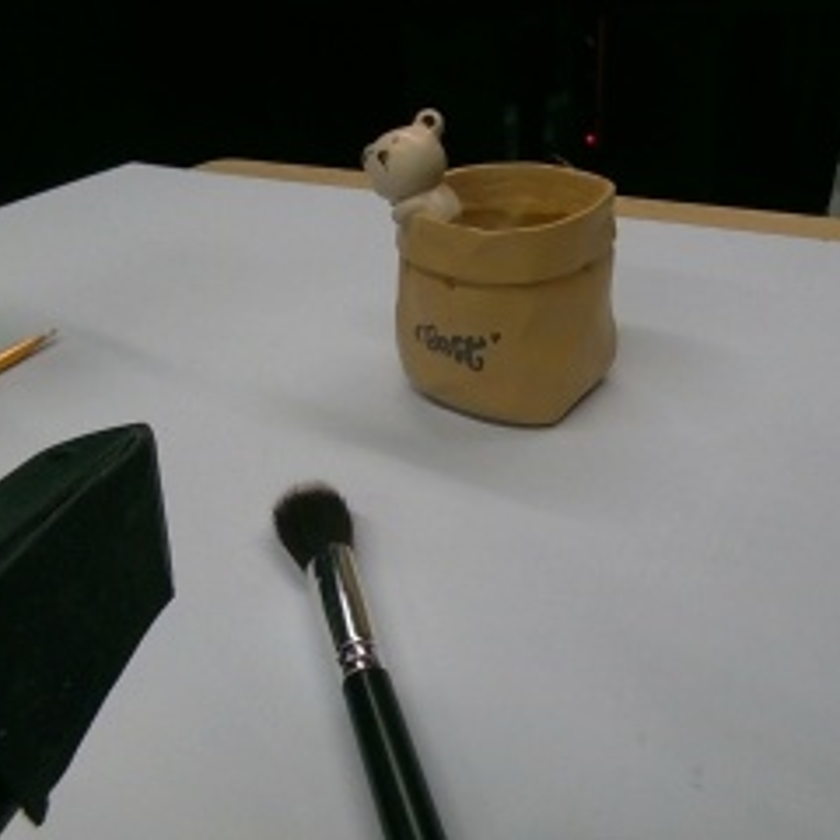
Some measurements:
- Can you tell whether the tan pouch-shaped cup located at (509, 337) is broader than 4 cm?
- yes
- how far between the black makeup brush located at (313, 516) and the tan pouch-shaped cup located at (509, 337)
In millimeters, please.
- roughly 88 mm
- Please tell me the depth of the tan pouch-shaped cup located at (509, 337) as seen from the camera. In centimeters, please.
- roughly 25.7 cm
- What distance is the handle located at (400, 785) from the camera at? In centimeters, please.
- roughly 15.6 cm
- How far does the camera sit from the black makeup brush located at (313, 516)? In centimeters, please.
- roughly 22.4 cm
